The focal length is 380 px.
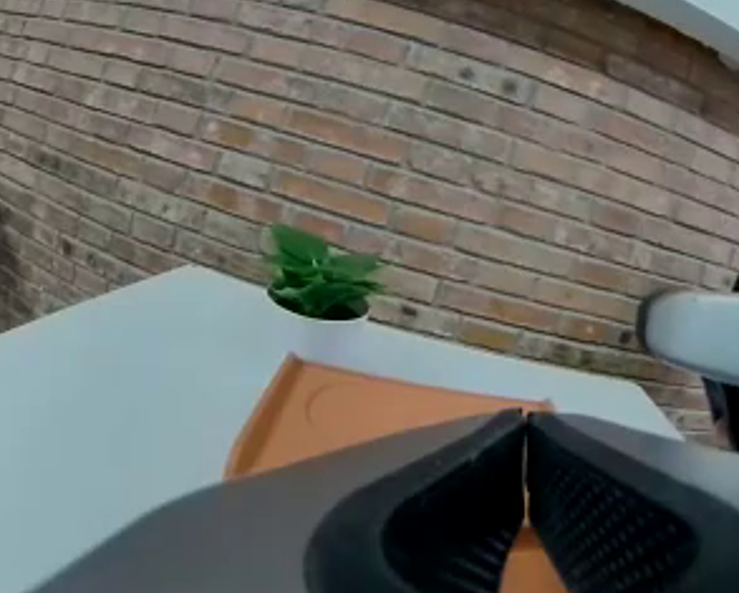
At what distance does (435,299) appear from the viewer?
74.8 centimetres

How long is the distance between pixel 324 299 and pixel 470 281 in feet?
1.306

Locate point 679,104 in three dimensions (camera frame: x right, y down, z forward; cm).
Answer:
(59.2, -37.8, 51.5)

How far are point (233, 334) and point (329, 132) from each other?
0.400 meters

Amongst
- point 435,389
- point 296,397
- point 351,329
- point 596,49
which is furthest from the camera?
point 596,49

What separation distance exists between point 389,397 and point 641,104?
0.699 m

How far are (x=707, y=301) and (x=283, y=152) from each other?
75.4 centimetres

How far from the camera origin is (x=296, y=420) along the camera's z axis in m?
0.291

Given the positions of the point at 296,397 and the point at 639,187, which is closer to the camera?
the point at 296,397

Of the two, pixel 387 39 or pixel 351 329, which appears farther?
pixel 387 39

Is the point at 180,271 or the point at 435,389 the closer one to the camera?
the point at 435,389

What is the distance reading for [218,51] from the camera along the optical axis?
2.324 ft

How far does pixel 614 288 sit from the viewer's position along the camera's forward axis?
0.662 metres

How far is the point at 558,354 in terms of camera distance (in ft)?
2.390

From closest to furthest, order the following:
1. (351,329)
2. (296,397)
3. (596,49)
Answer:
(296,397)
(351,329)
(596,49)

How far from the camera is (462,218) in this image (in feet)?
2.261

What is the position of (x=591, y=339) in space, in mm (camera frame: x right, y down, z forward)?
(446, 106, 704)

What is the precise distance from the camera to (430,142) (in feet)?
2.174

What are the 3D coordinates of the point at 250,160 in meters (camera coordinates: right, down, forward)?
(-0.241, -0.253, 0.751)

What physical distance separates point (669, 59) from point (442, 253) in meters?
0.620

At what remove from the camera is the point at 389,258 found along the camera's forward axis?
2.440 ft

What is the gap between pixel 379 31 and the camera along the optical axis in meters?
0.624

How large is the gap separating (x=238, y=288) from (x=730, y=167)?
0.992 m
